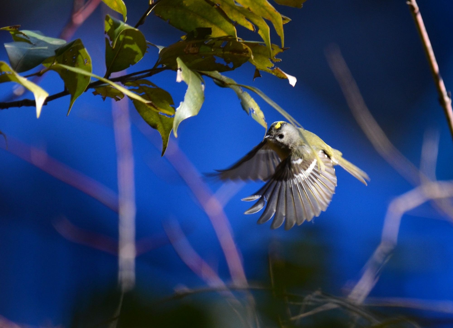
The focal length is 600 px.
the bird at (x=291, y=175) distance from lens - 0.35 m
